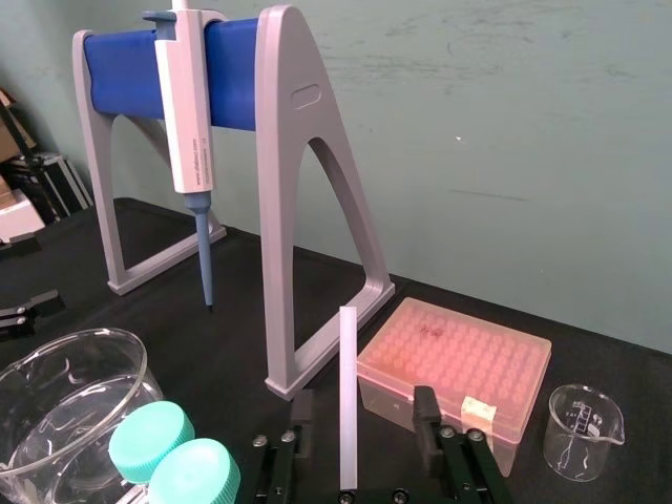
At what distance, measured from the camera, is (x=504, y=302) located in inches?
28.95

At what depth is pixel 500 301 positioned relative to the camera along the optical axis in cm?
73.8

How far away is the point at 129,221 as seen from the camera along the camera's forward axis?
673 mm

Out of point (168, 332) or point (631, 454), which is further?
point (168, 332)

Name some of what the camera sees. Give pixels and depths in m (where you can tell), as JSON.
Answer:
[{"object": "small beaker", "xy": [585, 429]}, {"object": "rod", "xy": [349, 399], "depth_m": 0.163}]

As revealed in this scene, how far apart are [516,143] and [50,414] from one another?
0.595 m

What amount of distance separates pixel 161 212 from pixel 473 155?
0.508 meters

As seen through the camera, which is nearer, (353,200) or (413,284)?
(353,200)

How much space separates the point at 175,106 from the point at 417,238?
1.825 feet

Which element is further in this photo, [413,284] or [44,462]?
[413,284]

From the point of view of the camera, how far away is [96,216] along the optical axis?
0.699 m

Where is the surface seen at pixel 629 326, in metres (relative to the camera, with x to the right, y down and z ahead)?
(0.440, 0.102, 0.623)

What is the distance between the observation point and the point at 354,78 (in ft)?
2.187

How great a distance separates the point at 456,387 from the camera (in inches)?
10.59

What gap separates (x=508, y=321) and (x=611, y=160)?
30.0 cm

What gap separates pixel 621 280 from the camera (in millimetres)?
594

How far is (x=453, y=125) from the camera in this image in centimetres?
61.5

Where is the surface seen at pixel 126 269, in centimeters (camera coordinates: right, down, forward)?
(-28.8, 1.4, 55.4)
